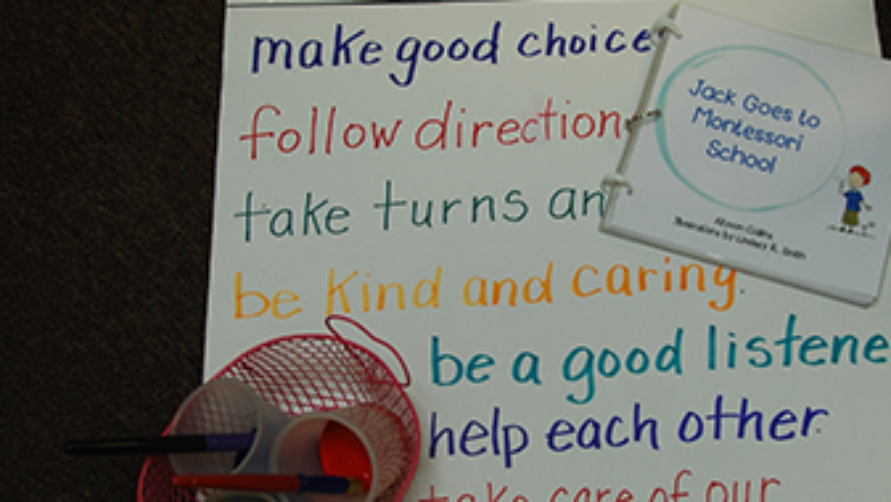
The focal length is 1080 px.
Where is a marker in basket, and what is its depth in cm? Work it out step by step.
Pixel: (276, 484)
Endpoints: (175, 479), (368, 487)
Size in pixels = √((368 − 175)² + (487 − 479)²) = 193 px
Physical size ≈ 13.8 cm
Depth = focal length × physical size ÷ size in pixels = 1080 × 13.8 ÷ 193 = 77.2 cm
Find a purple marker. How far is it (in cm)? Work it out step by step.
Pixel: (159, 445)
Endpoints: (64, 450), (252, 442)
Size in pixels = √((252 − 64)² + (450 − 442)²) = 188 px
Physical size ≈ 13.1 cm
Depth = focal length × physical size ÷ size in pixels = 1080 × 13.1 ÷ 188 = 75.3 cm
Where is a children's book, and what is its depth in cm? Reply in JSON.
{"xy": [768, 154], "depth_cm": 92.6}
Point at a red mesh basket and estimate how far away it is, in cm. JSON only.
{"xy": [297, 394], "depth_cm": 86.4}
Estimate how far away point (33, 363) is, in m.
0.91
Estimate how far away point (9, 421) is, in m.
0.90
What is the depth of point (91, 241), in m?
0.94
